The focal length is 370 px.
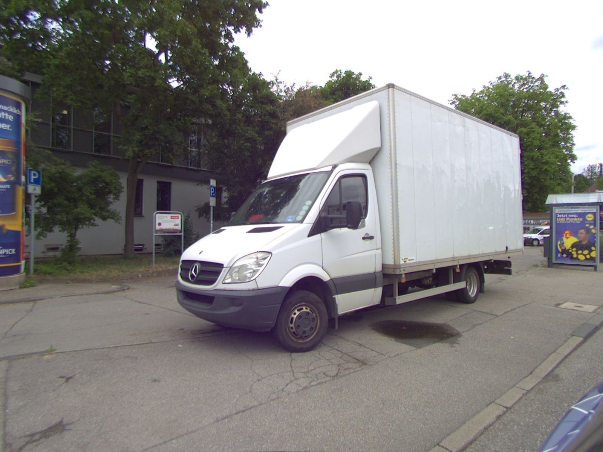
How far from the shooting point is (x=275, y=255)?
13.4 feet

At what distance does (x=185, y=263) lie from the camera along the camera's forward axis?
473 centimetres

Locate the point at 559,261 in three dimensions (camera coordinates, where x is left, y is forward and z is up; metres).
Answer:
(-9.49, 14.31, -1.27)

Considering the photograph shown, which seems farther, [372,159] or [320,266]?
[372,159]

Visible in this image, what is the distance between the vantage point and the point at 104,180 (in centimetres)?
1155

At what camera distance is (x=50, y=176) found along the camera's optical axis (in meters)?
10.8

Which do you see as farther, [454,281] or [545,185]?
[545,185]

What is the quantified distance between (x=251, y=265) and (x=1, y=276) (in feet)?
20.6

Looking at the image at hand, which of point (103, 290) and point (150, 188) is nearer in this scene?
point (103, 290)

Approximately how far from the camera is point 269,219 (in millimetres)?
4641

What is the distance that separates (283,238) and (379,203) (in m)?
1.91

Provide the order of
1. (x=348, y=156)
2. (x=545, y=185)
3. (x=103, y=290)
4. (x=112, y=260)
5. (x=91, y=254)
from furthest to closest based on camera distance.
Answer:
(x=545, y=185) → (x=91, y=254) → (x=112, y=260) → (x=103, y=290) → (x=348, y=156)

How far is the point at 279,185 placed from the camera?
6.43 meters

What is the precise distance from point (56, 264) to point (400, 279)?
11058 millimetres

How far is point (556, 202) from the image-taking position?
14383 millimetres

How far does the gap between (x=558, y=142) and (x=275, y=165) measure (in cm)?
4227

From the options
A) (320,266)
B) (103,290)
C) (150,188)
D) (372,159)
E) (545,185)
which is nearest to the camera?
(320,266)

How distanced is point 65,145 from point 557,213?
1955 cm

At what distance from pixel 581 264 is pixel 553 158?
81.0 feet

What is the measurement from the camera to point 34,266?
11.1 metres

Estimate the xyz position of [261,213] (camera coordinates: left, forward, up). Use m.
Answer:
(0.60, 5.55, 0.18)

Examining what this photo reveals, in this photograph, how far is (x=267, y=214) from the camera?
5229mm

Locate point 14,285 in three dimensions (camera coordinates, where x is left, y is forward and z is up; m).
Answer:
(5.90, 7.42, -1.18)
